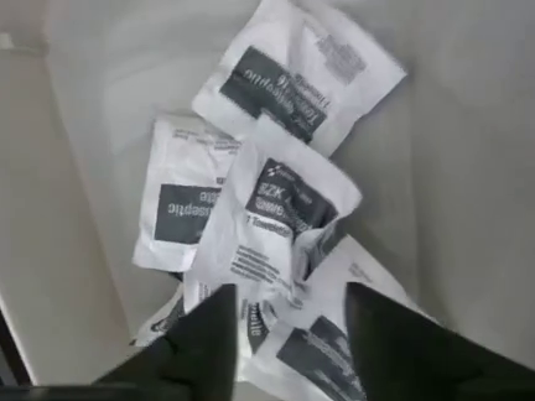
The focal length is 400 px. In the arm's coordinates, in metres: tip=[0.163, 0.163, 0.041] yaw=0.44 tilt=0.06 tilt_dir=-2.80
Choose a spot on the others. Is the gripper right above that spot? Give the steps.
Others: at (176, 211)
Where the gripper would land: (287, 284)
Gap right in the image: about -0.037 m
Gap up in the image: about 0.014 m
Image right, in the arm's axes = (cos(yaw), sin(yaw)) = (cos(0.44), sin(0.44)) = (0.905, 0.426)
Image up, in the arm's axes = (-sin(yaw), cos(yaw)) = (-0.426, 0.905)
Move = gap right * image right + gap up * image up = -0.037 * (0.905, 0.426) + 0.014 * (-0.426, 0.905) = (-0.039, -0.003) m
New position = tip + move = (0.163, 0.163) + (-0.039, -0.003) = (0.124, 0.160) m
Length of the move = sqrt((-0.039)^2 + (-0.003)^2) = 0.039 m
Lined up (within 0.02 m)? 0.039 >= 0.02, so no
